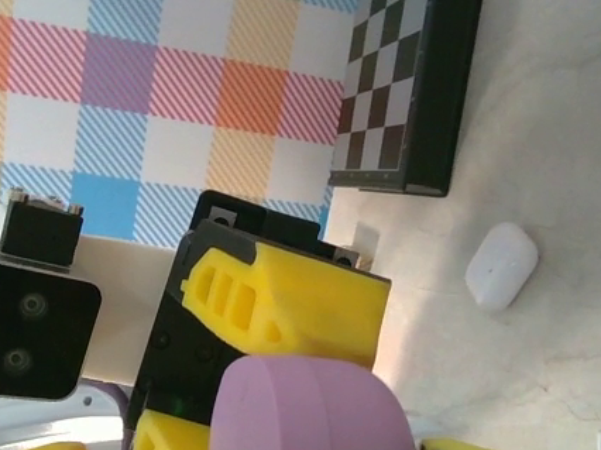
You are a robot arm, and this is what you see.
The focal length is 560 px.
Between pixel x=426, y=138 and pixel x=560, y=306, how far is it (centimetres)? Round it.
That's roughly 19 centimetres.

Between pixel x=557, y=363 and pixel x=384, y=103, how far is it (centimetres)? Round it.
That's roughly 29 centimetres.

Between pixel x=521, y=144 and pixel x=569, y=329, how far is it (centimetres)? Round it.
That's roughly 14 centimetres.

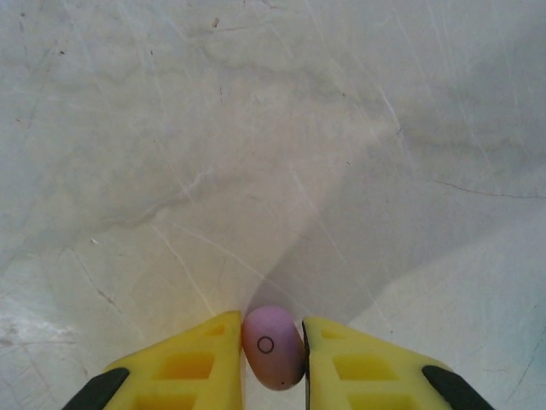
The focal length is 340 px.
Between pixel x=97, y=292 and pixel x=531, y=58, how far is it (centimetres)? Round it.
That's roughly 15 centimetres.

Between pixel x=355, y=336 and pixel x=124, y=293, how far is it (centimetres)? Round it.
That's roughly 6 centimetres.

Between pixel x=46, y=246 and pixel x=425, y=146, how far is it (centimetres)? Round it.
That's roughly 11 centimetres.

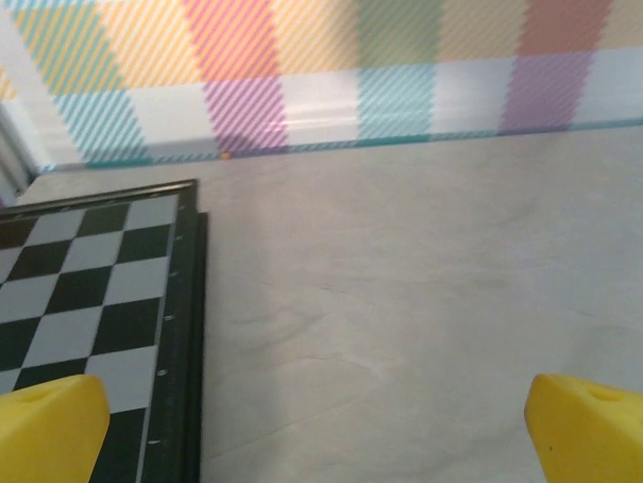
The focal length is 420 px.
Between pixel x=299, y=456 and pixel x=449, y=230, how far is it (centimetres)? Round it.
That's roughly 23 centimetres.

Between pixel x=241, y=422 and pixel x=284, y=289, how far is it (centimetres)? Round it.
That's roughly 11 centimetres.

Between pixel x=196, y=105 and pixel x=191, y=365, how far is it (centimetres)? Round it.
That's roughly 33 centimetres.

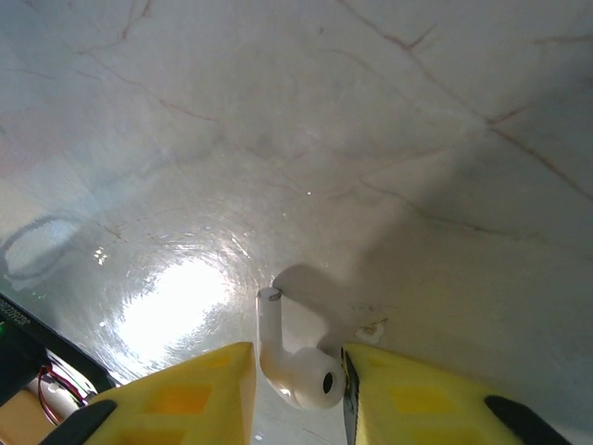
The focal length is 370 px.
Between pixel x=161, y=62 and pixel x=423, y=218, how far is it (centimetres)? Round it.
That's roughly 6 centimetres.

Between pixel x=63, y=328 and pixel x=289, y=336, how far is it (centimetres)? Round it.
That's roughly 22 centimetres.

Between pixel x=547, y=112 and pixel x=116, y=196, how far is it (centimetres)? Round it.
That's roughly 11 centimetres.

